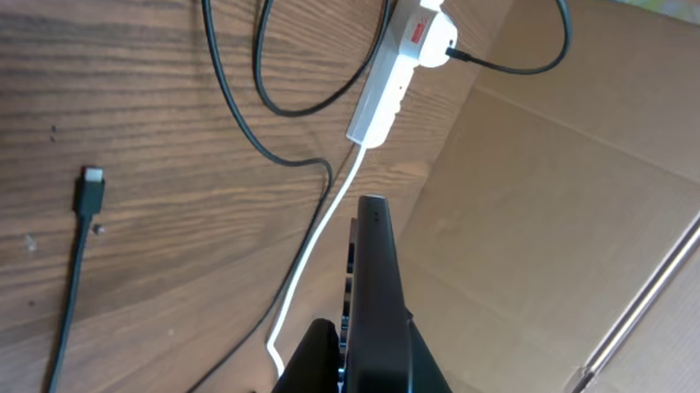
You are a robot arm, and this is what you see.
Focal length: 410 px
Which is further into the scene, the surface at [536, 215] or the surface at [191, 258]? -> the surface at [536, 215]
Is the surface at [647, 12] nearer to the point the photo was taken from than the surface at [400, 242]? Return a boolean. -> true
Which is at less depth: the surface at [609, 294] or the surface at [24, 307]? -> the surface at [24, 307]
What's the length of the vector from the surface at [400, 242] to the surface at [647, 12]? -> around 60.5 cm
